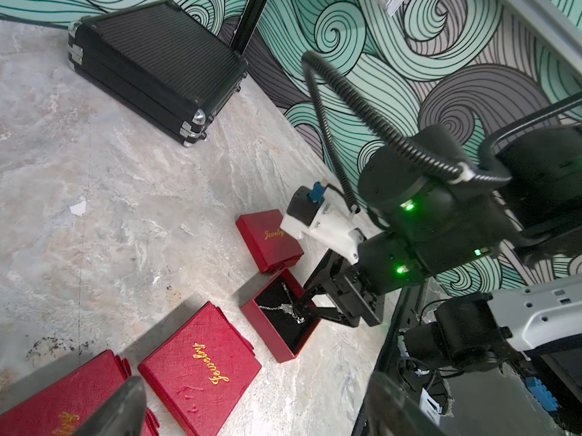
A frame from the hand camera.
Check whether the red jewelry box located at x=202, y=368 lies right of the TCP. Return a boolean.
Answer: false
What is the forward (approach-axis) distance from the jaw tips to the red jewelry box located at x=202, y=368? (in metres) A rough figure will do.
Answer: 0.10 metres or so.
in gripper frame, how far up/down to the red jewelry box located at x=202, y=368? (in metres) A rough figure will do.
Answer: Shift 0.12 metres down.
